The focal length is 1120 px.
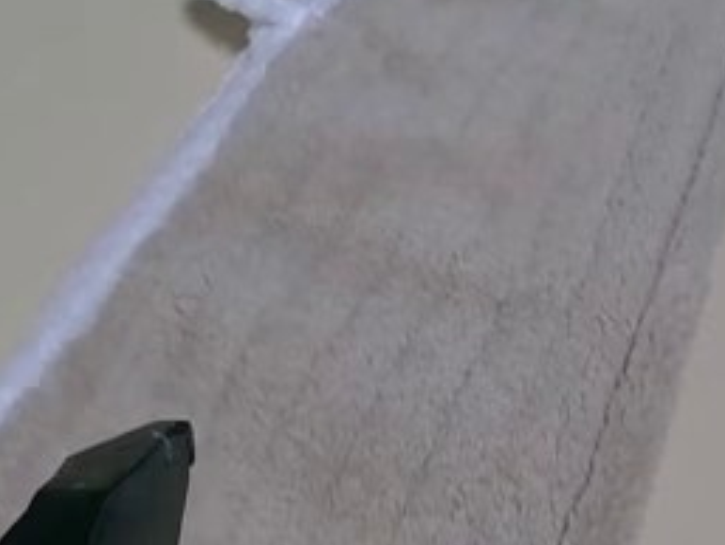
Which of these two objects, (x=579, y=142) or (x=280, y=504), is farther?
(x=579, y=142)

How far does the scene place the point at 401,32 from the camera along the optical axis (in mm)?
305

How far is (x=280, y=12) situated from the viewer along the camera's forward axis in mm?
307

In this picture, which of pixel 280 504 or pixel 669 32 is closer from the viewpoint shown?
pixel 280 504

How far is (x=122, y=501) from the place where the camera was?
3.91 inches

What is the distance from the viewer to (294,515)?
0.204 meters

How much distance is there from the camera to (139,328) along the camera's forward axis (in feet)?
0.781

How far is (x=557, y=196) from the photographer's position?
25.3cm

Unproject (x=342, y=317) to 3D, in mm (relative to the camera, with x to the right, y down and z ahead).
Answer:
(-4, 10, 233)

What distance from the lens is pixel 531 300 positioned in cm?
23.0

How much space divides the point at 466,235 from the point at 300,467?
67mm

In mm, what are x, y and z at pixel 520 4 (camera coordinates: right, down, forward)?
(44, -74, 311)

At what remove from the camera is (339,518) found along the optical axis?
0.202 m

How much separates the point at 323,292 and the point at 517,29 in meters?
0.107

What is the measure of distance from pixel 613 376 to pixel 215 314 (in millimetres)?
85

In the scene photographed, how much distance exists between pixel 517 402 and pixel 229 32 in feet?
0.486

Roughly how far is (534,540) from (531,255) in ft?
0.223

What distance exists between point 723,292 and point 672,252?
0.046ft

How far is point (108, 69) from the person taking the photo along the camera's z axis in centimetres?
30.2

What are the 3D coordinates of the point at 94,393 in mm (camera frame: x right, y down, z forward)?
(-54, 25, 227)

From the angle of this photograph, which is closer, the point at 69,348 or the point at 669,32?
the point at 69,348
